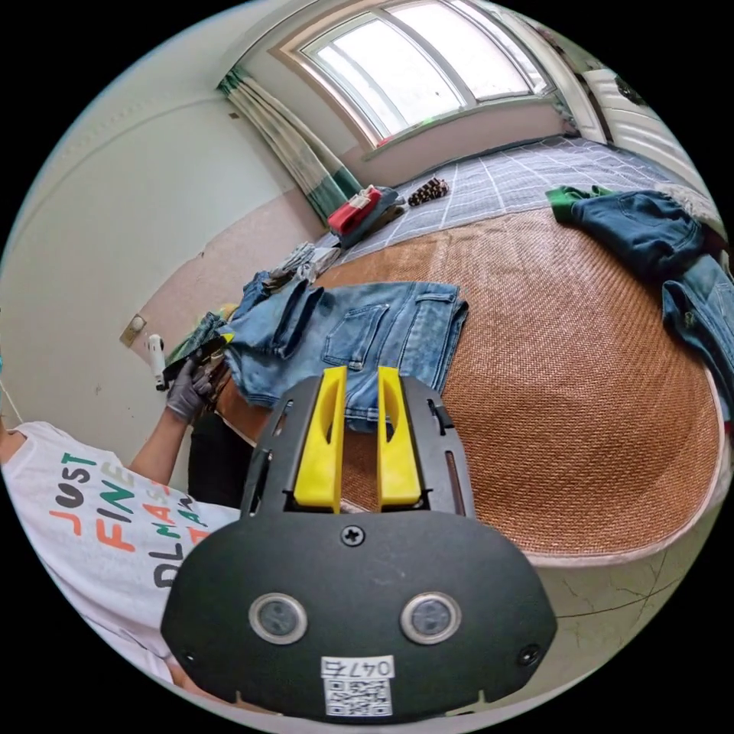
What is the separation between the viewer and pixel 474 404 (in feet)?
0.938

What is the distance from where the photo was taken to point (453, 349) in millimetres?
354

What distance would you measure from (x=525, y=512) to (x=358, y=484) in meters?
0.234

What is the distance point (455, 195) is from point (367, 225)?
1.719 feet

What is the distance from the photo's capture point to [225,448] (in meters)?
0.691

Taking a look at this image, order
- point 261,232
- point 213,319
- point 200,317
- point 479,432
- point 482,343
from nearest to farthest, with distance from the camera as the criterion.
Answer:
point 479,432, point 482,343, point 213,319, point 200,317, point 261,232

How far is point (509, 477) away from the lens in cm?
21.2

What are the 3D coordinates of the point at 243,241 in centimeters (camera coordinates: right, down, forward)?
(-124.1, -130.2, 167.7)

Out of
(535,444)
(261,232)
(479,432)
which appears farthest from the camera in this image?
(261,232)

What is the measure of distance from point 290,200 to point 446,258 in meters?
2.556

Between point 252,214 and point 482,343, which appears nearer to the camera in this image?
point 482,343

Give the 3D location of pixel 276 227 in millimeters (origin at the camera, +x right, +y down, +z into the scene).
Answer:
(-1020, -1597, 1917)

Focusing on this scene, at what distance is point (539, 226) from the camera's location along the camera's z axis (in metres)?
0.402

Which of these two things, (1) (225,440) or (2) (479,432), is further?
(1) (225,440)

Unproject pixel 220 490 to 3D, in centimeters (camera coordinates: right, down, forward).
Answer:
(-49.1, 38.2, 55.2)

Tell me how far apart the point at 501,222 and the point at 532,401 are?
2.027 feet

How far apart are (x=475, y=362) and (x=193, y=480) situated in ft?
3.125

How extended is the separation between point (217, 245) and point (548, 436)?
7.952ft

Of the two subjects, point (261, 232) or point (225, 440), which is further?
point (261, 232)

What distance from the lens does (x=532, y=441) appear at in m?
0.216

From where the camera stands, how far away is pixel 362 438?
346mm

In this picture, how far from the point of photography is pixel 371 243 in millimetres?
962

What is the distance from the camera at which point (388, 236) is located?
89.9 centimetres
